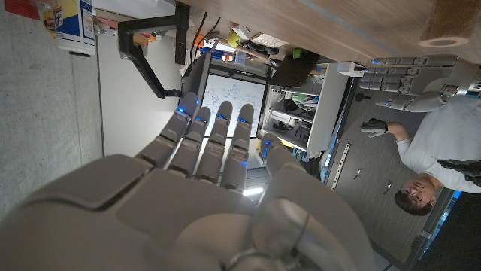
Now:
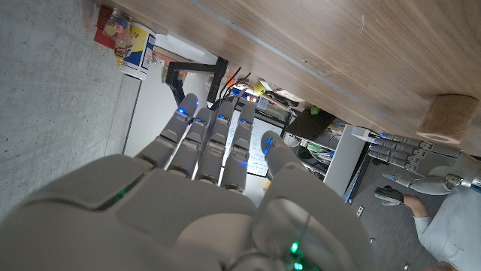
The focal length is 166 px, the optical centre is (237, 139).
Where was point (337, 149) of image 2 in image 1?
[321, 92]
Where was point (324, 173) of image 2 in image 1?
[311, 120]
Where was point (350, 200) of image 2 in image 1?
[337, 140]
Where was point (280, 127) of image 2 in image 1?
[262, 84]
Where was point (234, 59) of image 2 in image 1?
[197, 1]
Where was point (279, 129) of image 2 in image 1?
[262, 87]
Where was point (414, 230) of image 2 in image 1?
[396, 152]
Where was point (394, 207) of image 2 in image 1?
[378, 137]
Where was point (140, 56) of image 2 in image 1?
[77, 22]
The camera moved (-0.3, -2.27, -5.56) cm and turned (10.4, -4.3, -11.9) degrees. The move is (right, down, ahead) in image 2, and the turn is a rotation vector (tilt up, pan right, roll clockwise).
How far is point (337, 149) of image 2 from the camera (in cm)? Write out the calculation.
In image 1: (321, 92)
Lens distortion: small
Without the rotation = (321, 92) rotated by (-10.4, 4.3, 11.9) degrees = (340, 141)
Parallax in y = 141 - 149 = -8 px, too small to triangulate
Depth by eye ≈ 203.6 cm
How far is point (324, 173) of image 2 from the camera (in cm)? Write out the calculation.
In image 1: (311, 120)
Lens distortion: small
Without the rotation = (311, 120) rotated by (-10.4, 4.3, 11.9) degrees = (326, 168)
Parallax in y = 168 - 173 = -5 px, too small to triangulate
Depth by eye ≈ 219.6 cm
